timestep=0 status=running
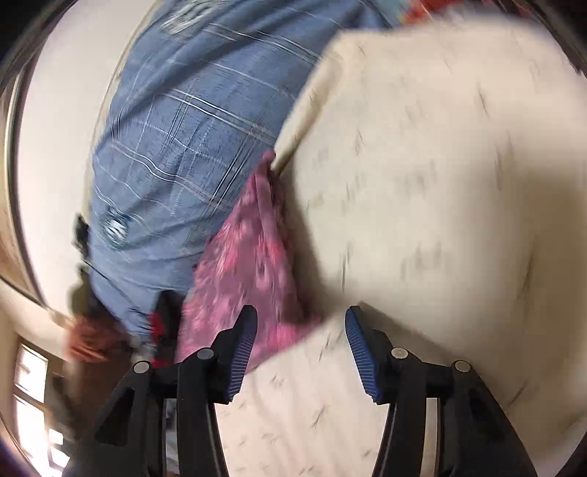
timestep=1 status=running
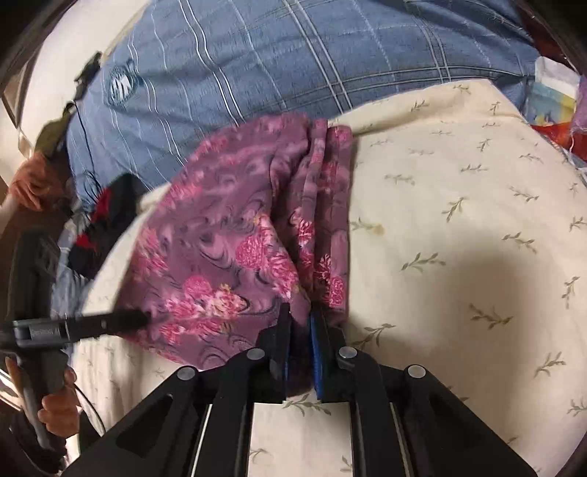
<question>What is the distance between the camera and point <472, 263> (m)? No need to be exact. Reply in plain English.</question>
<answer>The picture puts point <472, 263> at a depth of 0.10 metres.</answer>
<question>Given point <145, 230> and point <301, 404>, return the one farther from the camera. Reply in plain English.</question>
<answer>Between point <145, 230> and point <301, 404>, the one lying at greater depth is point <145, 230>.</answer>
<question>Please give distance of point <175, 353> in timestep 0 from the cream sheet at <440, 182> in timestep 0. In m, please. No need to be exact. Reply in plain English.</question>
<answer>distance from point <175, 353> in timestep 0 to the cream sheet at <440, 182> in timestep 0 is roughly 0.68 metres</answer>
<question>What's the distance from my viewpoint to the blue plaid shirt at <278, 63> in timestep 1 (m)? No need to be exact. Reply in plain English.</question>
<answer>Seen from the camera, the blue plaid shirt at <278, 63> in timestep 1 lies at a depth of 0.22 metres.</answer>
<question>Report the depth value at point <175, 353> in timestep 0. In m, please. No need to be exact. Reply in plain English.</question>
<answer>The estimated depth of point <175, 353> in timestep 0 from the camera is 0.52 metres.</answer>
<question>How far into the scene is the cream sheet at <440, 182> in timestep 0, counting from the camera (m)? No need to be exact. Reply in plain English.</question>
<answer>The cream sheet at <440, 182> in timestep 0 is at a depth of 0.09 metres.</answer>
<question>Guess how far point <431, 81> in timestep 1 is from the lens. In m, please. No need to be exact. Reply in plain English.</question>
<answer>Seen from the camera, point <431, 81> in timestep 1 lies at a depth of 0.19 metres.</answer>
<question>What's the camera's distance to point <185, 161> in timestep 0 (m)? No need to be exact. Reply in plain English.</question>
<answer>The depth of point <185, 161> in timestep 0 is 0.35 metres.</answer>
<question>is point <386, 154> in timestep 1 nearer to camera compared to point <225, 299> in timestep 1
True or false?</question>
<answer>False.</answer>
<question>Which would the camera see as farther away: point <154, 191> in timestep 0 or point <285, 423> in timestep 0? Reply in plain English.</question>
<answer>Between point <154, 191> in timestep 0 and point <285, 423> in timestep 0, the object deeper in the scene is point <154, 191> in timestep 0.</answer>
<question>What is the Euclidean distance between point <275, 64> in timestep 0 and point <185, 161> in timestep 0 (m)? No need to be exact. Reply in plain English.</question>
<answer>The real-world distance between point <275, 64> in timestep 0 and point <185, 161> in timestep 0 is approximately 0.23 metres.</answer>
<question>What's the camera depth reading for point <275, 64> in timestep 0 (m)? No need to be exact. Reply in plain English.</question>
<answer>The distance from the camera to point <275, 64> in timestep 0 is 0.26 metres.</answer>
